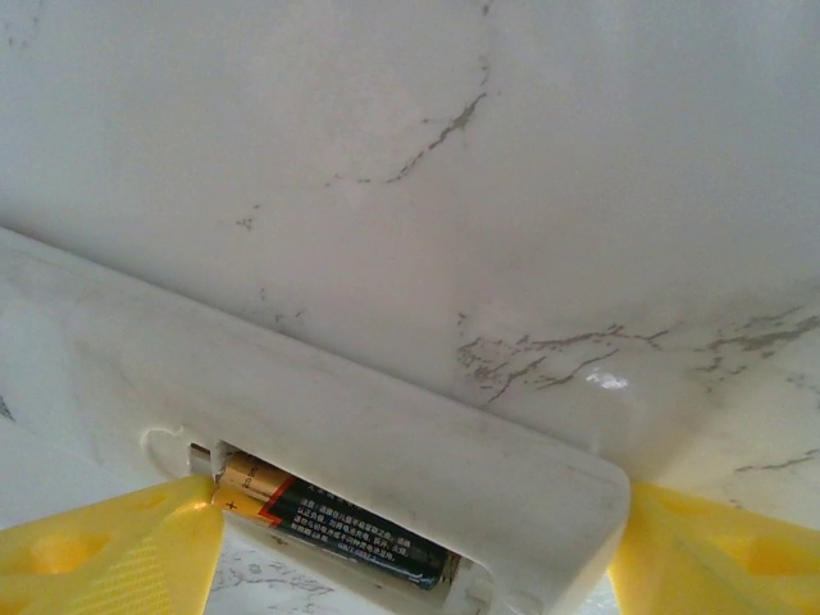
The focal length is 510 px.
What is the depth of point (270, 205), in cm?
8.6
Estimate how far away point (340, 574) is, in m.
0.09
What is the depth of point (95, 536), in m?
0.07
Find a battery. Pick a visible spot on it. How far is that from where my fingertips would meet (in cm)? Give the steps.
Where the fingertips would meet: at (412, 506), depth ≈ 9.3 cm
Battery: at (340, 523), depth ≈ 8.8 cm
Forward = object depth - fingertip depth = 8.8 - 9.3 = -0.5 cm
Right of the fingertips ≈ -1.3 cm
Down from the fingertips ≈ 0.1 cm
Distance = √(forward² + right² + down²) = √((-0.5)² + (-1.3)² + 0.1²) = 1.4 cm
